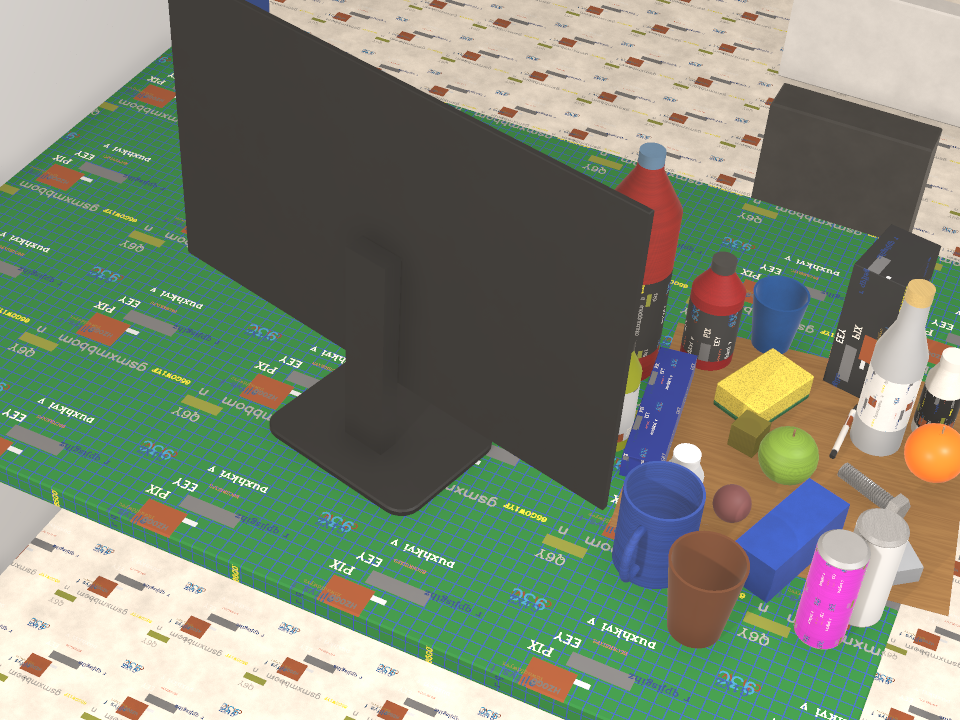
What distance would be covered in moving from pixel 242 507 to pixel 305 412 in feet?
0.506

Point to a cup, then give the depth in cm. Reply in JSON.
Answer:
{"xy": [705, 570], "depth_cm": 168.0}

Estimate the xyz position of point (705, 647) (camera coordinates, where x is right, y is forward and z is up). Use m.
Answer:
(0.232, 1.672, -0.296)

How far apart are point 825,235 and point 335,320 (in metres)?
0.757

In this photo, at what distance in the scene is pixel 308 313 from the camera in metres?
1.836

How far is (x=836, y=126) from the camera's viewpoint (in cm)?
305.7

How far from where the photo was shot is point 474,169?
60.25 inches

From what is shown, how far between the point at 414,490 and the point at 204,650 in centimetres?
77.6

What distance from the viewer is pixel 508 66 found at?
145.31 inches

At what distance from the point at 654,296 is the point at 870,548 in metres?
0.412

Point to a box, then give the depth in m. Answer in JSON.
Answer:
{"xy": [875, 302], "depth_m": 1.875}

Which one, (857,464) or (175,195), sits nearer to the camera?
(857,464)

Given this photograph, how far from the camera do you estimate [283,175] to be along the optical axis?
5.690ft

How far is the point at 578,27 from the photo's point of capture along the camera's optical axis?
12.585 ft

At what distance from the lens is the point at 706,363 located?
1.981 meters

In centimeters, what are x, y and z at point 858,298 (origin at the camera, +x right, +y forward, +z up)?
(44.0, 188.7, 7.1)

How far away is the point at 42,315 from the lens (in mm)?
1995

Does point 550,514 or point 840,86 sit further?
point 840,86

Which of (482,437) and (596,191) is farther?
(482,437)
